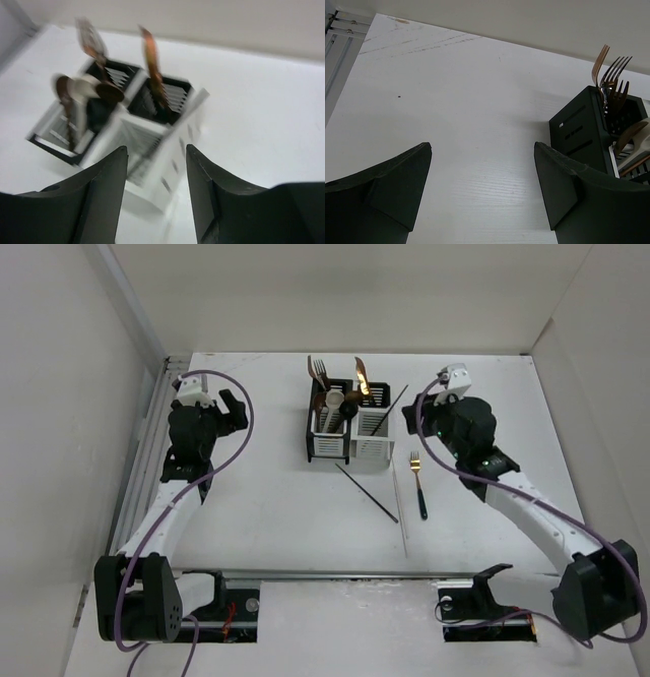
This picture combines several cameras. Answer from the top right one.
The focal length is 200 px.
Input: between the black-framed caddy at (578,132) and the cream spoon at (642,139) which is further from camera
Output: the black-framed caddy
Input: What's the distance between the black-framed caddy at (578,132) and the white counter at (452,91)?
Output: 24.8 centimetres
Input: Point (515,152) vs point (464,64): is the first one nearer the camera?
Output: yes
